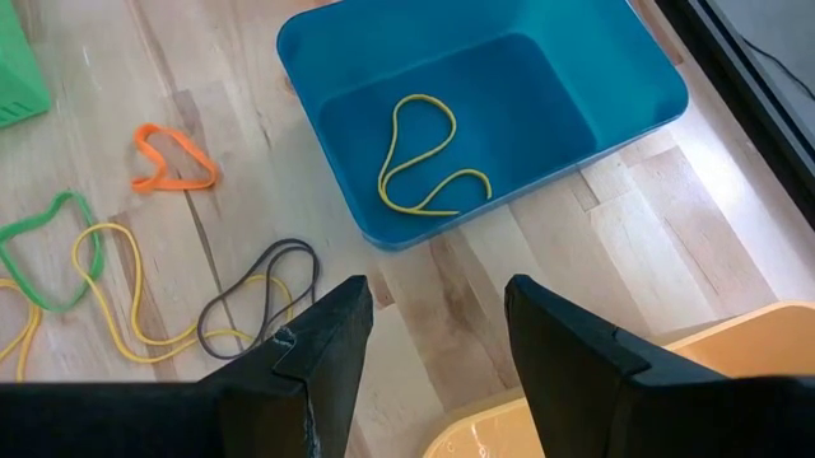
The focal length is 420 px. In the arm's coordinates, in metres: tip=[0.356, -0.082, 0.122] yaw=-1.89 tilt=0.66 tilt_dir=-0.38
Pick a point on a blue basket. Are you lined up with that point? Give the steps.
Blue basket: pixel (550, 71)
Where the gripper would land if it went straight down: (413, 327)
Error right in the picture ~ 0.095 m
Error up in the picture ~ 0.171 m
Picture right, in the arm's axes = (cos(yaw), sin(yaw)) = (cos(-1.89), sin(-1.89)) = (-0.314, -0.949)
Picture up, in the arm's axes = (-sin(yaw), cos(yaw)) = (0.949, -0.314)
Move = error right * picture right + error up * picture up = 0.095 * (-0.314, -0.949) + 0.171 * (0.949, -0.314) = (0.132, -0.144) m
New position = tip + move = (0.356, -0.082) + (0.132, -0.144) = (0.488, -0.226) m
Distance to move = sqrt(0.132**2 + (-0.144)**2) = 0.195 m
Lined up (within 0.02 m)? 0.195 >= 0.02, so no
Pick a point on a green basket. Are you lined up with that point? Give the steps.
Green basket: pixel (23, 93)
Where the gripper would land if it went straight down: (413, 327)
Error right in the picture ~ -0.217 m
Error up in the picture ~ 0.122 m
Picture right, in the arm's axes = (cos(yaw), sin(yaw)) = (cos(-1.89), sin(-1.89)) = (-0.314, -0.949)
Picture up, in the arm's axes = (-sin(yaw), cos(yaw)) = (0.949, -0.314)
Move = error right * picture right + error up * picture up = -0.217 * (-0.314, -0.949) + 0.122 * (0.949, -0.314) = (0.184, 0.168) m
New position = tip + move = (0.356, -0.082) + (0.184, 0.168) = (0.540, 0.086) m
Distance to move = sqrt(0.184**2 + 0.168**2) = 0.249 m
Lined up (within 0.02 m)? 0.249 >= 0.02, so no
